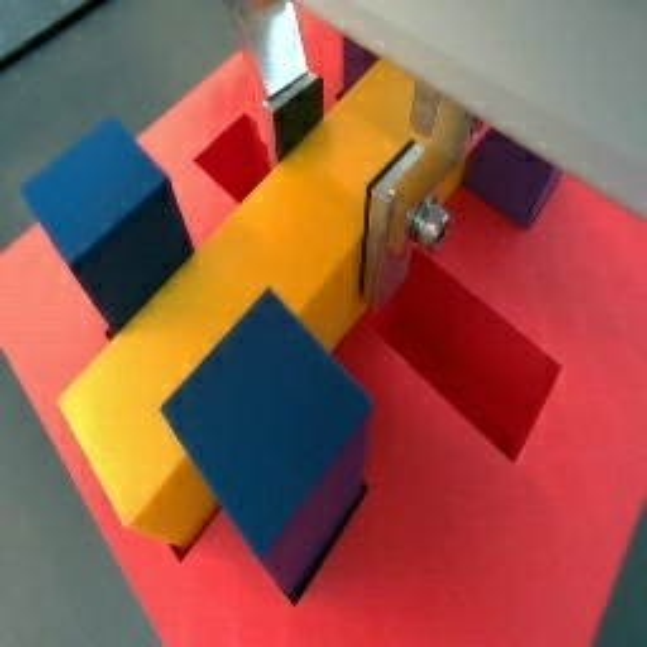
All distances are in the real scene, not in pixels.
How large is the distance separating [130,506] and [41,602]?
0.379 ft

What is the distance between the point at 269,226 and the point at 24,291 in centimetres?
11.2

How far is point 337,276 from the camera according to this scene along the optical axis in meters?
0.12

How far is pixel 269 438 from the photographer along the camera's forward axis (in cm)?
7.5

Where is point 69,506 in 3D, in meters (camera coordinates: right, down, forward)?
(-0.113, 0.063, 0.180)

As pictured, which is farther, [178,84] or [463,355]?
[178,84]

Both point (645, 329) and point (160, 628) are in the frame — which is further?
point (645, 329)

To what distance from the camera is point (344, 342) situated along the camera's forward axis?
0.14 m

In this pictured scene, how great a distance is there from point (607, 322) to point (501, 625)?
0.09 m

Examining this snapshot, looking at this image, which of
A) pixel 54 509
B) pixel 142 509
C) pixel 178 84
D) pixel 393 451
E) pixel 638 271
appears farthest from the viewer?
pixel 178 84

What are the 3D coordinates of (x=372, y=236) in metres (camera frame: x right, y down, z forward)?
(0.016, -0.019, 0.114)

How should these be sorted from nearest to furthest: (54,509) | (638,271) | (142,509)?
(142,509) < (638,271) < (54,509)

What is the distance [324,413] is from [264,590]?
0.06m

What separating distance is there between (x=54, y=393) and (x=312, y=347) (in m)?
0.11

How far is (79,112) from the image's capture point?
294mm

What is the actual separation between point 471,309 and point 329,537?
0.286ft

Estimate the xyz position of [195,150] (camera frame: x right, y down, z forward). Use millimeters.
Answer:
(-58, -62, 188)

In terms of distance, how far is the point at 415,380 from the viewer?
0.14 metres

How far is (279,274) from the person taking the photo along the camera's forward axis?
116 mm

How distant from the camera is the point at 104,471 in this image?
0.10 metres

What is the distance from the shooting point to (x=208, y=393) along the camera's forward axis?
0.259ft

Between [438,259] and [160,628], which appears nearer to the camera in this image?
[160,628]

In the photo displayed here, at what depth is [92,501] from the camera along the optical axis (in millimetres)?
125
